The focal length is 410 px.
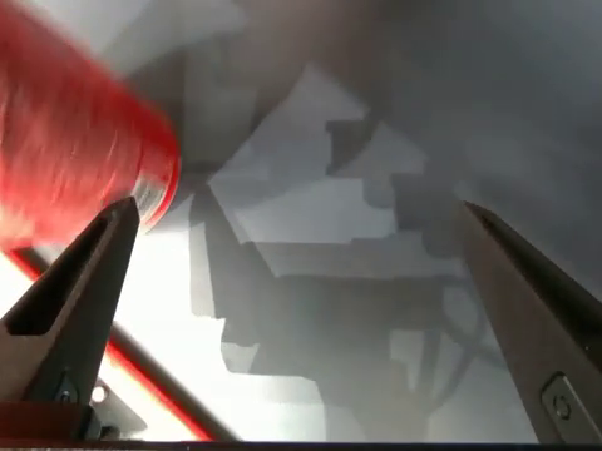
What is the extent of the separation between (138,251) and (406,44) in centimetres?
15.8

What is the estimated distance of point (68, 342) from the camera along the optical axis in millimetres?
77

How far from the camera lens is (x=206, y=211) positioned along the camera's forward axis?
0.184 metres

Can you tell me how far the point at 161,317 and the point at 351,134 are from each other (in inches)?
4.71

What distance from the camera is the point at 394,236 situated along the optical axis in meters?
0.187

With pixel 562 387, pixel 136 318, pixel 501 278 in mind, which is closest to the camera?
pixel 562 387

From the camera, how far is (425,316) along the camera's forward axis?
0.603 ft

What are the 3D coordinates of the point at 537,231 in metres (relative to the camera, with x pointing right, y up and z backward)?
(0.105, -0.003, -0.191)

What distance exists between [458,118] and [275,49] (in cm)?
9.1

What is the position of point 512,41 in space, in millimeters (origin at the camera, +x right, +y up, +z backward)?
(99, 87, -201)

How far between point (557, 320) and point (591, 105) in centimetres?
16.0

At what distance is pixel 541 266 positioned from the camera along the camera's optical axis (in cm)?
9.9

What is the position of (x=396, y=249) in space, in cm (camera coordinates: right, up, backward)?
(4.2, -1.1, -18.6)

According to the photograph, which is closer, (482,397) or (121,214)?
(121,214)

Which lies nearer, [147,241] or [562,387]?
[562,387]

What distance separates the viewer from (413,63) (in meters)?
0.197

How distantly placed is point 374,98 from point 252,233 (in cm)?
8.5

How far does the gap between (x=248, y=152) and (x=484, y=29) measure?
0.127m

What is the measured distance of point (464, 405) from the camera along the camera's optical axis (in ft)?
0.593

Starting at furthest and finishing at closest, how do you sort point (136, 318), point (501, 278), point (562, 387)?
point (136, 318)
point (501, 278)
point (562, 387)

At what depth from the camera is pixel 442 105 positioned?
19.5 centimetres

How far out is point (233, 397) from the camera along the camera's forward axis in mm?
176

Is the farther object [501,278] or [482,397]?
[482,397]
